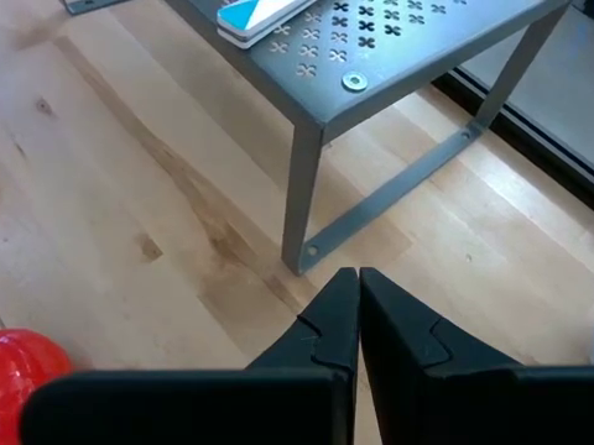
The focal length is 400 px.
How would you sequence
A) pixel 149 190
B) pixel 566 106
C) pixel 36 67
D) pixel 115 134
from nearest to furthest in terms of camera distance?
pixel 149 190 → pixel 115 134 → pixel 36 67 → pixel 566 106

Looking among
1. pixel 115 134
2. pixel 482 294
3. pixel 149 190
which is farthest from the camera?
pixel 115 134

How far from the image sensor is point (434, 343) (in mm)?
64

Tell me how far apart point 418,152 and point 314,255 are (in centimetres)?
12.9

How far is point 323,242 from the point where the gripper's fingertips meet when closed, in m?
0.156

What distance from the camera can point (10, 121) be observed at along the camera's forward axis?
296mm

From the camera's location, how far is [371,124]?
32.7cm

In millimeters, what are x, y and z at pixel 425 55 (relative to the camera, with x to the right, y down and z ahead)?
(53, -69, 161)

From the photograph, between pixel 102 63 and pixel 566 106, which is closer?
pixel 102 63

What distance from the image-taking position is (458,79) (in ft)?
1.134

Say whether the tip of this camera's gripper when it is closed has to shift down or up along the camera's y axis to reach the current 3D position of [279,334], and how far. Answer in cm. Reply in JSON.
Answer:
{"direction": "down", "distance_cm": 4.7}

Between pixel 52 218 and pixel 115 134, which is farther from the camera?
pixel 115 134

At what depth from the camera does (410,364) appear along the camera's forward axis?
0.202 ft

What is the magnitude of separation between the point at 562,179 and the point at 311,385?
35.2cm

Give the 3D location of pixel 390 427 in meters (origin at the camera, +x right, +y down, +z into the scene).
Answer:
(0.018, 0.039, 0.076)

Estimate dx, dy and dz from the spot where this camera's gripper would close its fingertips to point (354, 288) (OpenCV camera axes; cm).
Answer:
(-0.6, -0.3, -1.8)

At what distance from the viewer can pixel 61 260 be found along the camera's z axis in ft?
0.811

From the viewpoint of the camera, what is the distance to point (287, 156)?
0.302 m

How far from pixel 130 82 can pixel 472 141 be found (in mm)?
280

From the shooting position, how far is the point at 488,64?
14.25 inches

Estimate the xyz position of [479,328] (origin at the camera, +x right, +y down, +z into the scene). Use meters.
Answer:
(0.115, 0.067, 0.245)

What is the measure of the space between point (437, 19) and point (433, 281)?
0.157 metres

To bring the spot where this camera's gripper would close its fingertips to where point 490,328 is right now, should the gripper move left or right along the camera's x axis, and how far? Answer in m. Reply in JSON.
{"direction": "right", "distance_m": 0.103}

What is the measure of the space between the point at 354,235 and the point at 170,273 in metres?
0.120

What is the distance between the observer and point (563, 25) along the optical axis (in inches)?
78.77

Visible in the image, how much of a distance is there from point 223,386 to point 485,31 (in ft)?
0.641
